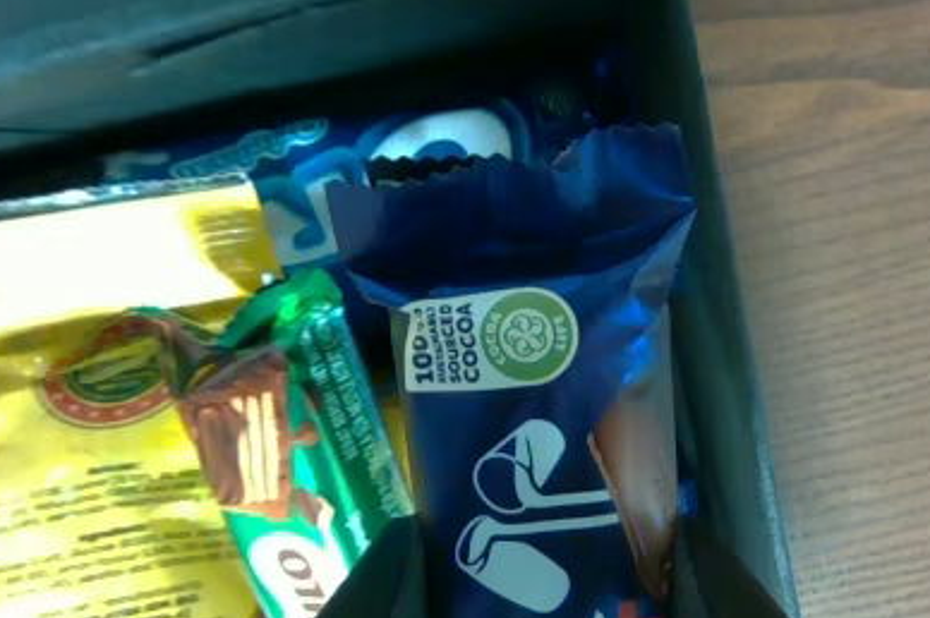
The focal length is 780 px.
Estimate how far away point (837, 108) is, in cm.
18.7
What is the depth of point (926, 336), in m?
0.199
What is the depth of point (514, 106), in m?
0.150
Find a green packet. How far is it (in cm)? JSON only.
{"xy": [269, 384], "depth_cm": 11.7}
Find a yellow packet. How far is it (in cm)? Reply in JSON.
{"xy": [13, 592], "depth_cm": 12.2}
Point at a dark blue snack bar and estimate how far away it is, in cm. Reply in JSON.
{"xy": [514, 257], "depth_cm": 8.2}
